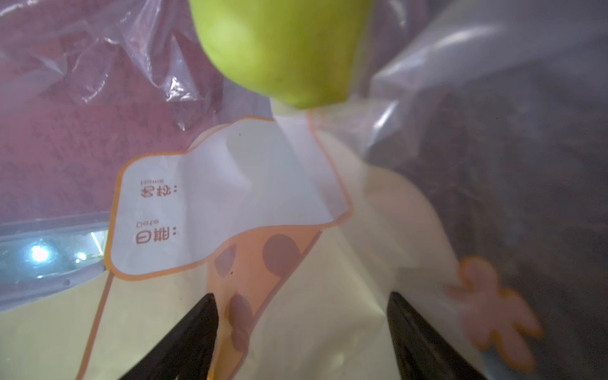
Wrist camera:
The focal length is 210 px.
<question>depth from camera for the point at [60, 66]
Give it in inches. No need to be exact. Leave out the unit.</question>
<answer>13</answer>
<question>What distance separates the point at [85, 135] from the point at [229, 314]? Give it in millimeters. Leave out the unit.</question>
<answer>515</answer>
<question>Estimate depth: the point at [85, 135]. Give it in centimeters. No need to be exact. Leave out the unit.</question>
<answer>42</answer>
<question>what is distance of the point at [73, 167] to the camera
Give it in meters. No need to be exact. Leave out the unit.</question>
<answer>0.45</answer>
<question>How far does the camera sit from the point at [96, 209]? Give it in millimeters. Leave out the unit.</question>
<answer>534</answer>
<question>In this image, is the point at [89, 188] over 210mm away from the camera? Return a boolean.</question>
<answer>True</answer>
